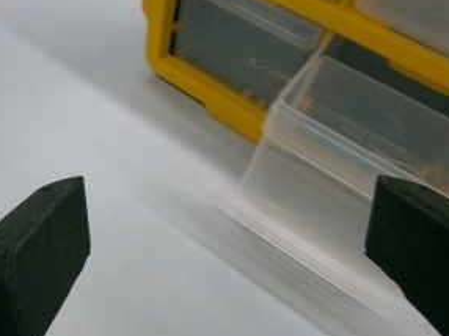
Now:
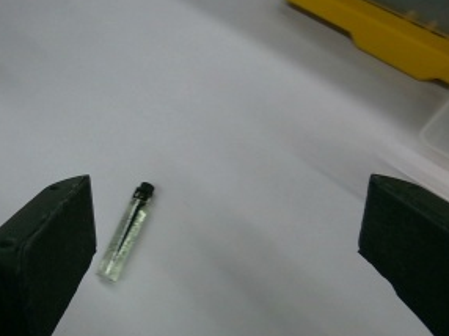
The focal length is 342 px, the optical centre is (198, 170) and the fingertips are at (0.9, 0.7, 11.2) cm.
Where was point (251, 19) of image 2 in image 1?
[124, 87]
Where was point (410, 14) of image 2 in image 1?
[246, 93]
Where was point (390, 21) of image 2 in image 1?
[230, 97]
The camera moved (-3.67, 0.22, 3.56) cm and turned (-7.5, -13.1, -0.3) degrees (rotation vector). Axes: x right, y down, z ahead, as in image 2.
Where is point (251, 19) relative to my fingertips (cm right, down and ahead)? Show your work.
Match in image 1: (124, 87)
Lens distortion: small
With the camera's turn undone = (124, 87) rotated by (7.5, 13.1, 0.3) degrees = (203, 40)
Shift in x = 203 - 251 = -48 px
Pixels from centre = 203 - 198 = 5 px
Depth = (focal length × move right - pixels from centre × move ahead) / shift = (342 × (-3.67) - 5 × 3.56) / (-48) = (-1255.14 - 17.8) / (-48) = -1272.94 / (-48) = 26.5 cm
Right of the camera = (x - centre x) × depth / focal length = (251 - 198) × 26.5 / 342 = 4.1 cm
Down from the camera = (y - centre y) × depth / focal length = (19 - 170) × 26.5 / 342 = -11.7 cm
Offset = (right, down, depth) - fingertips = (4.1, -11.7, 26.5) - (0.9, 0.7, 11.2) = (3.2, -12.4, 15.3) cm
Between the fingers? no
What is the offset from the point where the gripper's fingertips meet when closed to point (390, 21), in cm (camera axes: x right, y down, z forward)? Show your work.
Match in image 1: (230, 97)
Lens distortion: small
With the camera's turn undone = (230, 97) rotated by (7.5, 13.1, 0.3) degrees = (316, 44)
Shift in x = 316 - 390 = -74 px
Pixels from centre = 316 - 198 = 118 px
Depth = (focal length × move right - pixels from centre × move ahead) / shift = (342 × (-3.67) - 118 × 3.56) / (-74) = (-1255.14 - 420.08) / (-74) = -1675.22 / (-74) = 22.6 cm
Right of the camera = (x - centre x) × depth / focal length = (390 - 198) × 22.6 / 342 = 12.7 cm
Down from the camera = (y - centre y) × depth / focal length = (21 - 170) × 22.6 / 342 = -9.8 cm
Offset = (right, down, depth) - fingertips = (12.7, -9.8, 22.6) - (0.9, 0.7, 11.2) = (11.8, -10.5, 11.4) cm
Between the fingers? no
